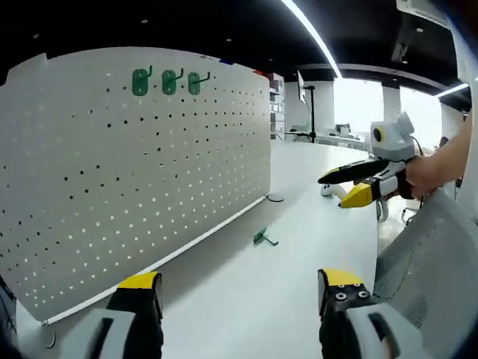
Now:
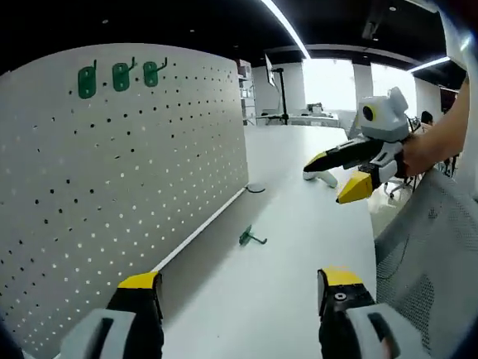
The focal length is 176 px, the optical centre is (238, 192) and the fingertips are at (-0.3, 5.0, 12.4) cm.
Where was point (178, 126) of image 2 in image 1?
[213, 132]
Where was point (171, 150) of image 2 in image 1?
[205, 152]
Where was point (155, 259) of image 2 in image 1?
[165, 250]
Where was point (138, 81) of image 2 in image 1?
[183, 88]
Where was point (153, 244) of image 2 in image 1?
[166, 236]
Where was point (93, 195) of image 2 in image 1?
[118, 183]
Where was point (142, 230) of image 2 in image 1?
[158, 221]
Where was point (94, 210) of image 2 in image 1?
[117, 196]
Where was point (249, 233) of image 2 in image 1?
[263, 235]
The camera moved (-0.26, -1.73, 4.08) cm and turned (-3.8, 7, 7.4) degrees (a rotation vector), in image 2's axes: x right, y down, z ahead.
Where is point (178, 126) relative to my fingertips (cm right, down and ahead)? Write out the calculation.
Same point in image 1: (213, 132)
Lens distortion: small
Without the rotation = (213, 132) rotated by (3.8, -7, -7.4) degrees = (181, 122)
Parallax in y = 122 − 126 = -4 px, too small to triangulate
Depth by eye ≈ 27.1 cm
Right of the camera ≈ -10.3 cm
Down from the camera ≈ -11.2 cm
Offset = (right, down, depth) − fingertips = (-10.3, -11.2, 27.1) − (-0.3, 5.0, 12.4) = (-10.0, -16.2, 14.7) cm
Would the fingertips close on that exact spot? no
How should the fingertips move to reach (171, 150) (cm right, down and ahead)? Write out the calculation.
Same point in image 1: (205, 152)
Lens distortion: small
Without the rotation = (205, 152) rotated by (3.8, -7, -7.4) degrees = (175, 144)
Parallax in y = 144 − 150 = -6 px, too small to triangulate
Depth by eye ≈ 26.9 cm
Right of the camera ≈ -11.1 cm
Down from the camera ≈ -6.9 cm
Offset = (right, down, depth) − fingertips = (-11.1, -6.9, 26.9) − (-0.3, 5.0, 12.4) = (-10.8, -11.9, 14.5) cm
Would the fingertips close on that exact spot? no
